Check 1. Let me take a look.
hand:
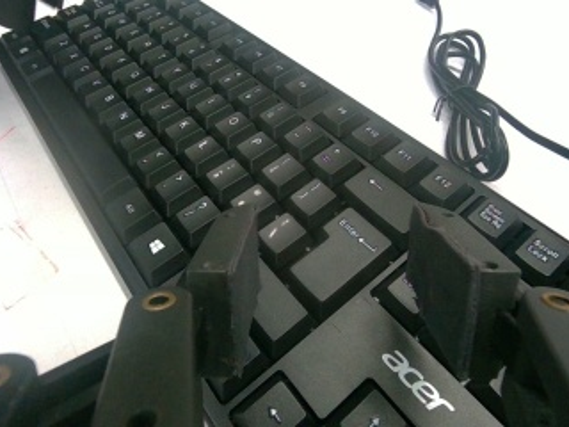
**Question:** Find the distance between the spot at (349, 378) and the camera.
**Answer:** Roughly 0.11 m.

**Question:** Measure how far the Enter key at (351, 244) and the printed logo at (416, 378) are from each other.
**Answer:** Roughly 0.05 m.

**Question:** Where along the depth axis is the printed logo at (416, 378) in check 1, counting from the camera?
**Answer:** Roughly 0.11 m.

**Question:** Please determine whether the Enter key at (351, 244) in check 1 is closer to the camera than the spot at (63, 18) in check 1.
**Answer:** Yes.

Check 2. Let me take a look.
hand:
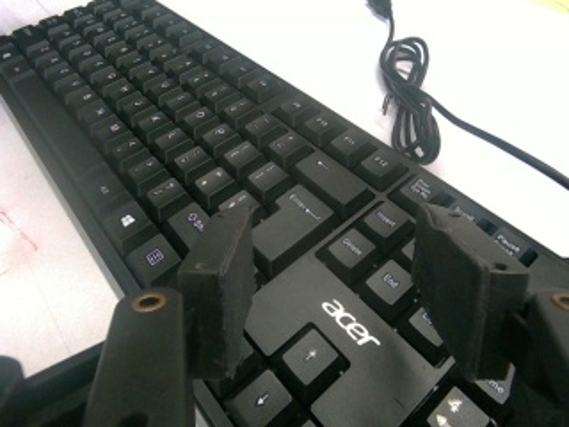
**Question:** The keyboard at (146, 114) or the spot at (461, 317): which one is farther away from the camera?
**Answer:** The keyboard at (146, 114).

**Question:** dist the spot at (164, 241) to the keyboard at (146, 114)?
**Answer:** Roughly 0.09 m.

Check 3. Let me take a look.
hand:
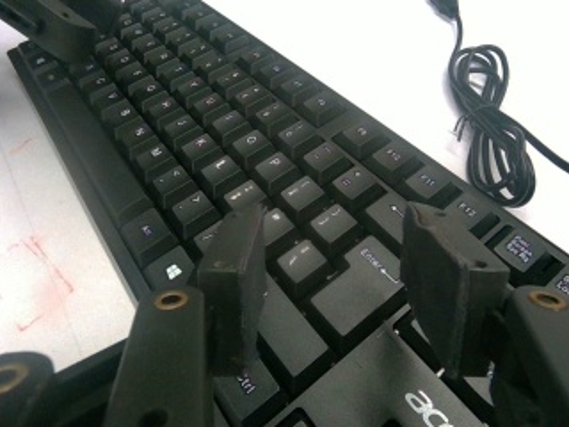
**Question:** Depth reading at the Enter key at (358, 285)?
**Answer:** Roughly 0.13 m.

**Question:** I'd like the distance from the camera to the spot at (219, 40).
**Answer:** Roughly 0.23 m.

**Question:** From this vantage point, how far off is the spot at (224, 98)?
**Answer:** Roughly 0.20 m.

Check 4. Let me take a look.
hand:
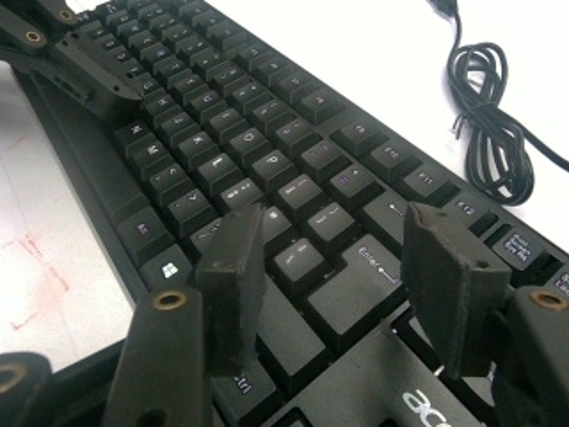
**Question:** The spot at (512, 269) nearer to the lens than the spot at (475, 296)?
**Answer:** No.

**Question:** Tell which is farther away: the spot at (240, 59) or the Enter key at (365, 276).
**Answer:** The spot at (240, 59).

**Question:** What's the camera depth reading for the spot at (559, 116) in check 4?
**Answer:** Roughly 0.20 m.

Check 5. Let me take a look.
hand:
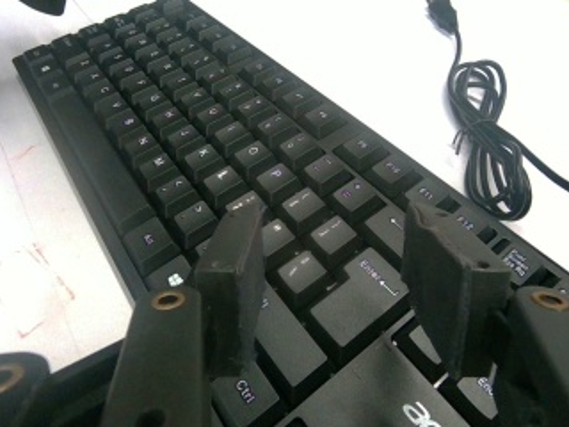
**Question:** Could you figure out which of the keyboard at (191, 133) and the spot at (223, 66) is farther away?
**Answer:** The spot at (223, 66).

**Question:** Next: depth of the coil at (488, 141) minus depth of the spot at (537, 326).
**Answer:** Roughly 0.12 m.

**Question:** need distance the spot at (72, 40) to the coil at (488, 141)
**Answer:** Roughly 0.27 m.

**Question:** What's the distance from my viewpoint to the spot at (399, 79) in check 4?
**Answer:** Roughly 0.23 m.

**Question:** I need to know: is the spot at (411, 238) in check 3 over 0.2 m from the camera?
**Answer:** No.

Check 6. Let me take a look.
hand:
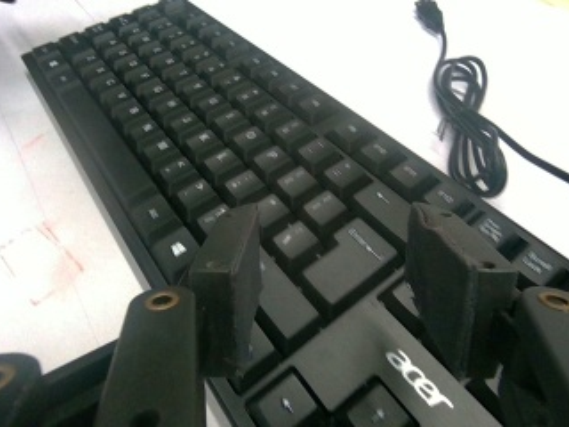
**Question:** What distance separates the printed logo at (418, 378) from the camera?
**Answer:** Roughly 0.12 m.

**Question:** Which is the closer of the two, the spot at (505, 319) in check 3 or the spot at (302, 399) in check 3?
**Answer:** The spot at (505, 319) in check 3.

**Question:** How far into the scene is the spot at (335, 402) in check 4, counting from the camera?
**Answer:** Roughly 0.11 m.

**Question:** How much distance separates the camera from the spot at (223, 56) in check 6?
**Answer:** Roughly 0.25 m.

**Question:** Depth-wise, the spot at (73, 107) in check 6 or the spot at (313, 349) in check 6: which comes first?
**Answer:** The spot at (313, 349) in check 6.

